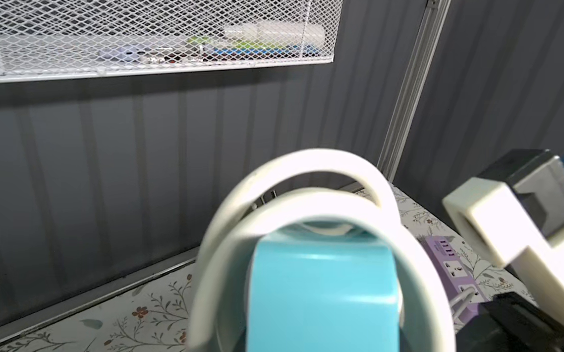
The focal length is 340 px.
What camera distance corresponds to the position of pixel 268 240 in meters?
0.079

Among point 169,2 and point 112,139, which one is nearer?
point 169,2

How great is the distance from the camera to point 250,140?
58.6 centimetres

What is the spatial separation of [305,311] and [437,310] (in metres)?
0.044

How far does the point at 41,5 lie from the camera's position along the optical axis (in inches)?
12.38

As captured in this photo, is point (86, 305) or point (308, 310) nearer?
point (308, 310)

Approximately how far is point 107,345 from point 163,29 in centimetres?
37.7

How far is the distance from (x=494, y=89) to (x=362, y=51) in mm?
277

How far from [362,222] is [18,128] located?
43.4 cm

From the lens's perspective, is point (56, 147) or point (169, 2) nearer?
point (169, 2)

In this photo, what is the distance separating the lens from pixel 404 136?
812mm

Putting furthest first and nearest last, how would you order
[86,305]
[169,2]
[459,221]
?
1. [86,305]
2. [169,2]
3. [459,221]

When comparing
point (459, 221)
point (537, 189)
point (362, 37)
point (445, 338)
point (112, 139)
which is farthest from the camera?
point (362, 37)

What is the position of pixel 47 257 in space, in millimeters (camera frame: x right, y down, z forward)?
(-305, 97, 496)

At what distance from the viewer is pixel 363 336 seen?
71mm

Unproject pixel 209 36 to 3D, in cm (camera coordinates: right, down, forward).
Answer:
(-8.1, -15.1, 38.6)

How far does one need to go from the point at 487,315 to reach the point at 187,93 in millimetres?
422

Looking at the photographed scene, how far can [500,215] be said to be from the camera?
0.131 m

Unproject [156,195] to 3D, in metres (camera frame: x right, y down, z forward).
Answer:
(-0.185, 0.024, 0.539)

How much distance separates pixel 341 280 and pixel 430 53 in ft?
2.482

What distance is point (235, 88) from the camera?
51.6 cm

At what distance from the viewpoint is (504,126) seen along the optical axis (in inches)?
24.74

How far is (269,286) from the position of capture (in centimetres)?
7.3
